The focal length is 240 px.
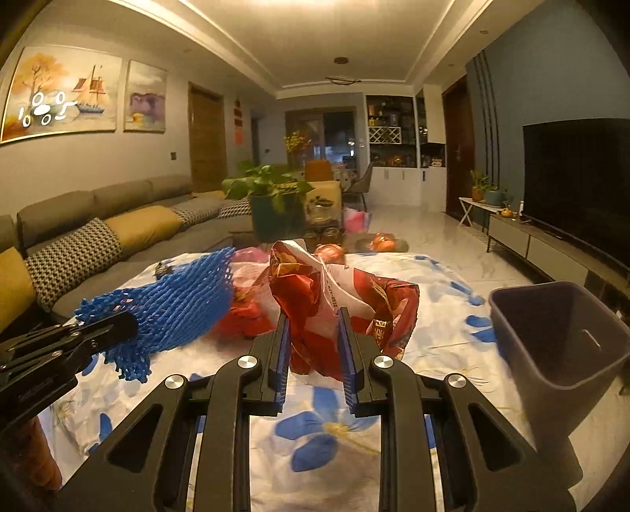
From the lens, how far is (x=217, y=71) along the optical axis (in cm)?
255.1

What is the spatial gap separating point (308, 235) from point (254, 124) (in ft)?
15.39

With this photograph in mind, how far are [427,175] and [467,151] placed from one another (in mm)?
1190

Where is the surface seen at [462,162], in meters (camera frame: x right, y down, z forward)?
(2.410, -1.562, 3.199)

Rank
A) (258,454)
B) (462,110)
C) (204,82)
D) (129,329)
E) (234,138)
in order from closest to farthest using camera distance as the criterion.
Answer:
(129,329), (258,454), (204,82), (462,110), (234,138)

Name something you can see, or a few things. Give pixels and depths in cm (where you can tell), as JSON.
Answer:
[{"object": "dark grey bin", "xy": [559, 339]}, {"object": "grey sofa", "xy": [121, 199], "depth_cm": 142.3}]

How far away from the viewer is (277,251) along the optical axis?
0.442 feet

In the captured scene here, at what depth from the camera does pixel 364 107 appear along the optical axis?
14.213ft

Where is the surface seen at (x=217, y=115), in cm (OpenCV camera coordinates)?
(-147.4, -219.4, 306.0)

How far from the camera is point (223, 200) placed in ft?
7.71

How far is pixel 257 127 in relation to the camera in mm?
4768

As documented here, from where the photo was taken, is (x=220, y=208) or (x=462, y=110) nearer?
(x=220, y=208)

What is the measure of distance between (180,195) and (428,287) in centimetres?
250.9

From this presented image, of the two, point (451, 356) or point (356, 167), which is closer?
point (451, 356)

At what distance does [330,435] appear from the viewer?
0.550ft

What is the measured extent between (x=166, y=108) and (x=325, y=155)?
11.689 feet

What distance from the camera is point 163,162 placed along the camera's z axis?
2115mm

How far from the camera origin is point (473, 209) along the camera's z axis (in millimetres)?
2758
